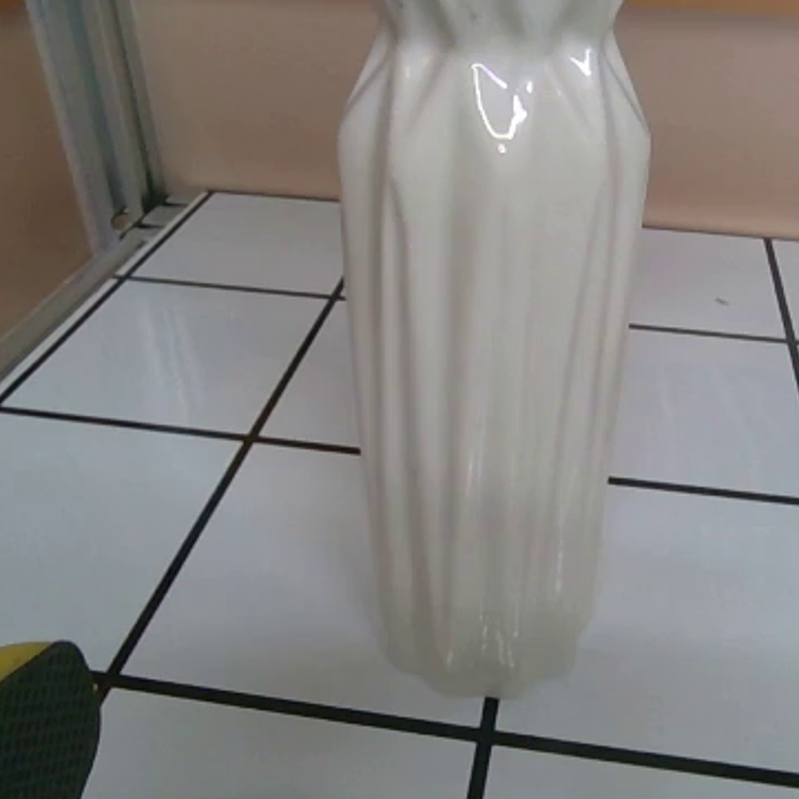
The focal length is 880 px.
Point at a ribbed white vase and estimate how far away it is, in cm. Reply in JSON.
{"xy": [496, 142], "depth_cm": 14.2}
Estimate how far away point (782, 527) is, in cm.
27.9
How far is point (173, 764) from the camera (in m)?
0.208
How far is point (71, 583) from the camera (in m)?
0.253
